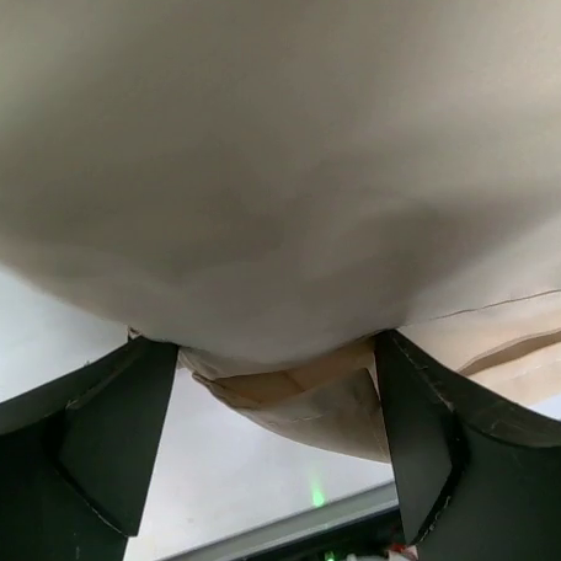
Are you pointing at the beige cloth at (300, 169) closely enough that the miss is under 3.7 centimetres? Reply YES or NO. NO
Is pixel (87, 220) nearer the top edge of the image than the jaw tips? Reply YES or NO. YES.
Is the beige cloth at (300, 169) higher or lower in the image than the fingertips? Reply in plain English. In the image, the beige cloth at (300, 169) appears higher than the fingertips.
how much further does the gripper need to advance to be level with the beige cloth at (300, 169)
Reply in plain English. Roughly 1.1 centimetres.
